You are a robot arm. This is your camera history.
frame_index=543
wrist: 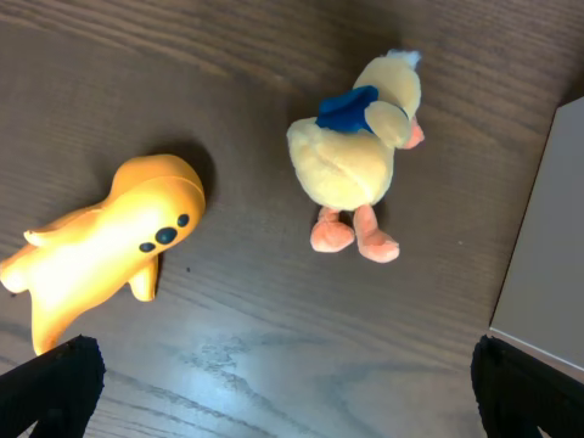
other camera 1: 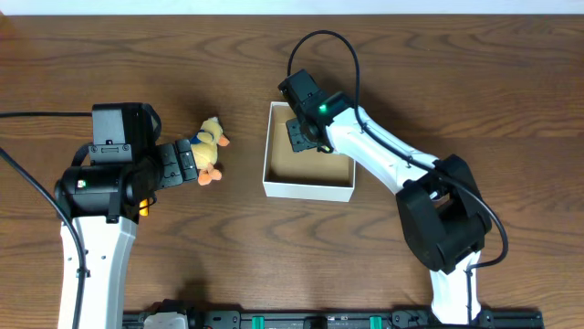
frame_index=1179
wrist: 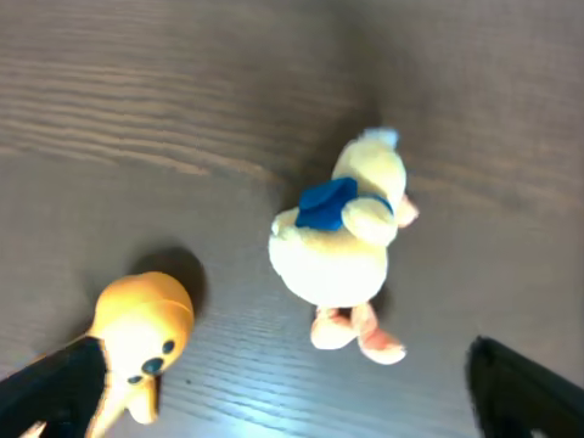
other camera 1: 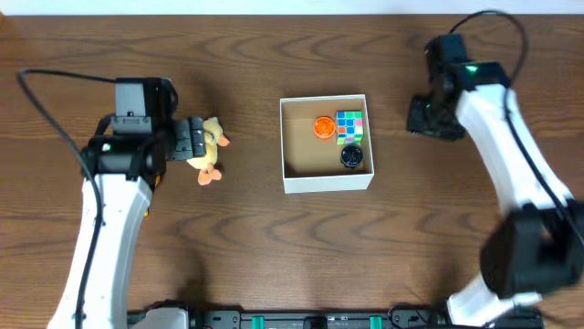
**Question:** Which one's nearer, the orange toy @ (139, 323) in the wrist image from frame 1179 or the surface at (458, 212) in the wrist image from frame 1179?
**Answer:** orange toy @ (139, 323) in the wrist image from frame 1179

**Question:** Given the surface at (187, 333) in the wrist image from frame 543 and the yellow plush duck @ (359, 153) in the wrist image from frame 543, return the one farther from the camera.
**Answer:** surface at (187, 333) in the wrist image from frame 543

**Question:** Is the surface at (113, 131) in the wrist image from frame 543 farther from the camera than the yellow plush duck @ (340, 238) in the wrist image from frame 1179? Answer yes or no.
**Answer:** yes

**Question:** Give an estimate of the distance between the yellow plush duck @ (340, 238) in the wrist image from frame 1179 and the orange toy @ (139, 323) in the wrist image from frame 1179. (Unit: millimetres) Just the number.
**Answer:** 129

